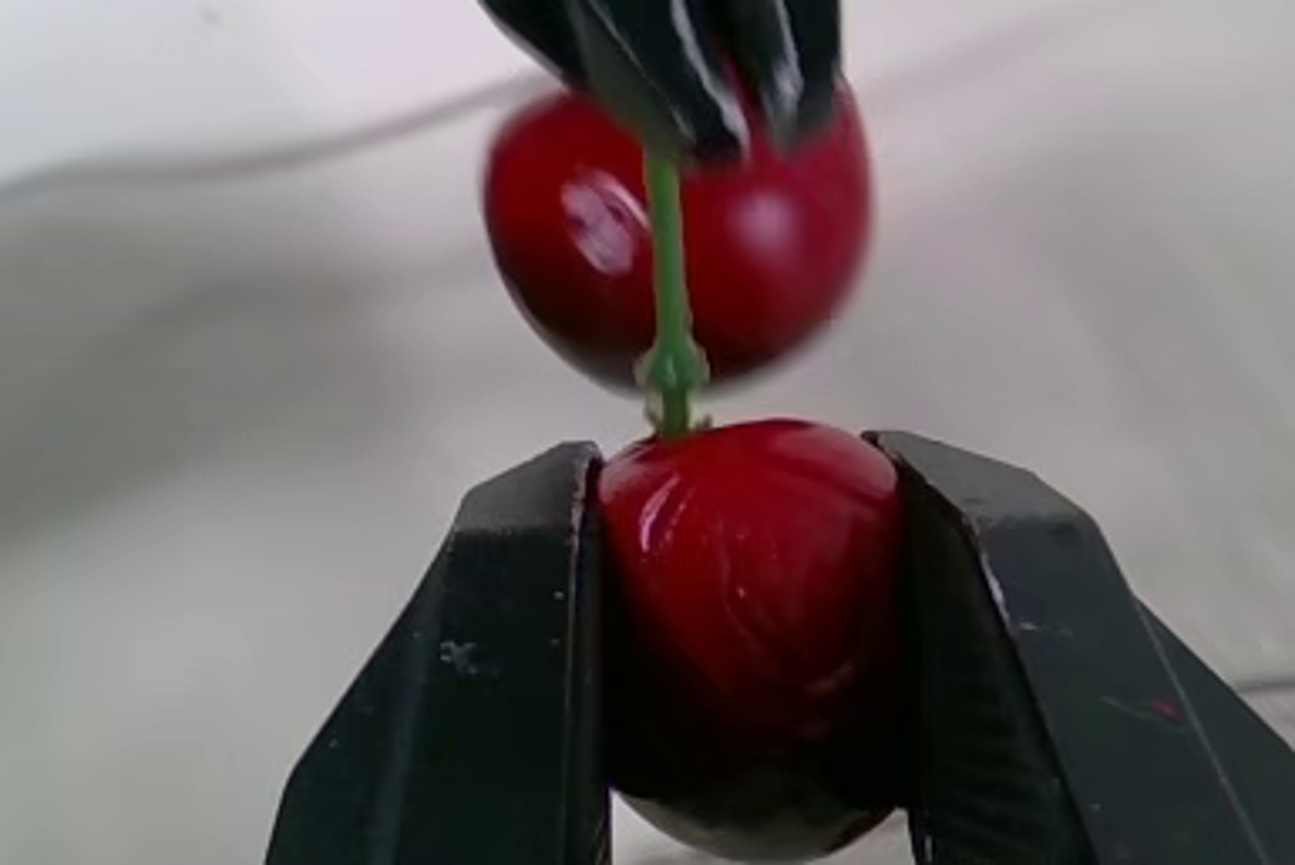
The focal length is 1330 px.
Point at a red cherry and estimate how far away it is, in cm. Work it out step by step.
Pixel: (755, 533)
Endpoints: (750, 425), (750, 859)
Span in pixels = 859 - 425 = 434 px
Real span: about 2.8 cm
Distance from the camera = focal length * real span / span in pixels = 1330 * 2.8 / 434 = 8.6 cm
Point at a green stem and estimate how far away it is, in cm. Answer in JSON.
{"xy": [671, 371], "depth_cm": 9.1}
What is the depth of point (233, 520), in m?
0.264
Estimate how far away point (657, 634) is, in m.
0.080
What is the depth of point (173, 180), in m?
0.310
